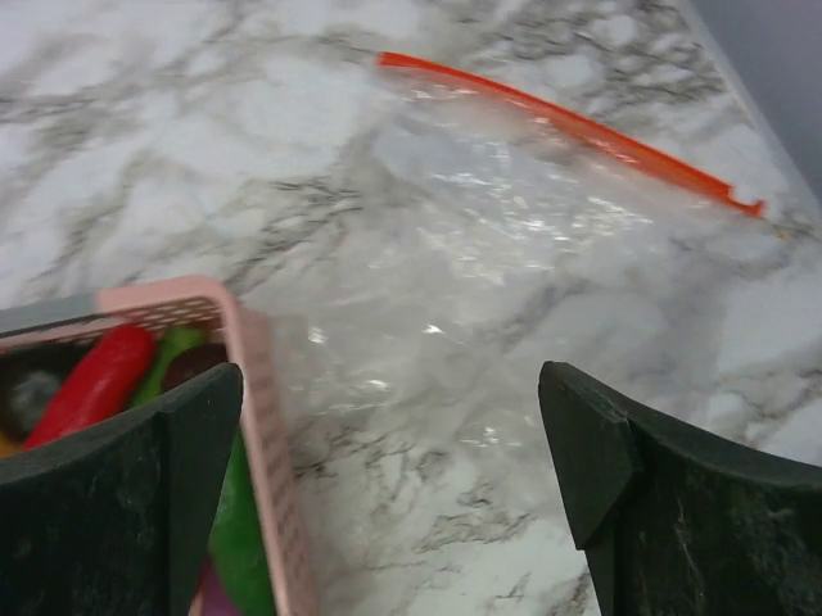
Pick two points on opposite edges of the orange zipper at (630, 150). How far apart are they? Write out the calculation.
Real size ~ 26.8 cm
Edge pixels: (386, 52), (765, 205)
Size in pixels = sqrt((765 - 386)**2 + (205 - 52)**2) = 409 px
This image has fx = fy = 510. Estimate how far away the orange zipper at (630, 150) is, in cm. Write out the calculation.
Distance = focal length * real size / size in pixels = 510 * 26.8 / 409 = 33.4 cm
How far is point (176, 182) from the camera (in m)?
0.326
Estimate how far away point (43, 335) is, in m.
0.266
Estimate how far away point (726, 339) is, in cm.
32.1
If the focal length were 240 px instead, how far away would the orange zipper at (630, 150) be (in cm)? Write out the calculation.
Distance = focal length * real size / size in pixels = 240 * 26.8 / 409 = 15.7 cm
